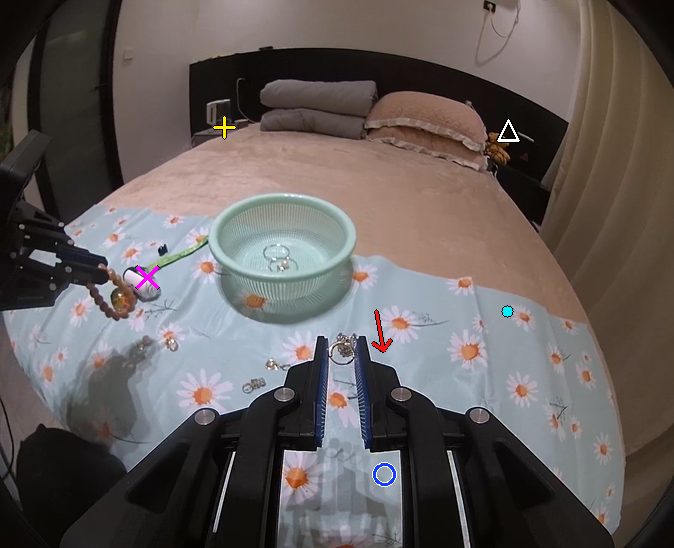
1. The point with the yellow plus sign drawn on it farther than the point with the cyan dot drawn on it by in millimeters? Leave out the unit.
1156
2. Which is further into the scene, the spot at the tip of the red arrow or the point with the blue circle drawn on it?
spot at the tip of the red arrow
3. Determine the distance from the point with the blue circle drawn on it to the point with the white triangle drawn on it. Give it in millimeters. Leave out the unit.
1906
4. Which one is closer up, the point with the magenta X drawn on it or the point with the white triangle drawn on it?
point with the magenta X drawn on it
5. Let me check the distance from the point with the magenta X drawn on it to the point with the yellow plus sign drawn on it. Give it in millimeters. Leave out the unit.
1709
